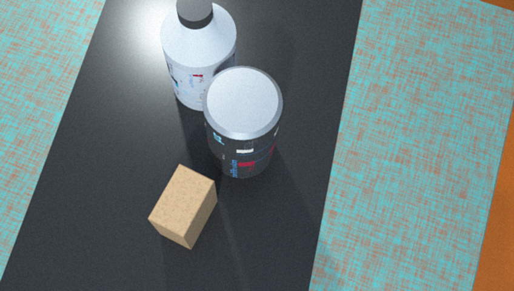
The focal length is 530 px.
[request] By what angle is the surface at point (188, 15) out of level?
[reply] Approximately 0°.
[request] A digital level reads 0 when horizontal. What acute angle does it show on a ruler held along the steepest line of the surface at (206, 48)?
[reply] Approximately 53°.
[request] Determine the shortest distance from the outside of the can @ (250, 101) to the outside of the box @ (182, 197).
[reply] Approximately 0.027 metres.
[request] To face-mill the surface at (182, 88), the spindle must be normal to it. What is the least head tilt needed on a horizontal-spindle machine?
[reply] Approximately 0°.
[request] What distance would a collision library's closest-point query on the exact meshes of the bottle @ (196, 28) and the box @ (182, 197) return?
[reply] Approximately 0.082 metres.
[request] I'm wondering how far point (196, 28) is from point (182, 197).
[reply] Approximately 0.142 metres.
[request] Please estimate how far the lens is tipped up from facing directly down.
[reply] Approximately 19°.
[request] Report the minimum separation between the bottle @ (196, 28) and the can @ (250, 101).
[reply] Approximately 0.018 metres.
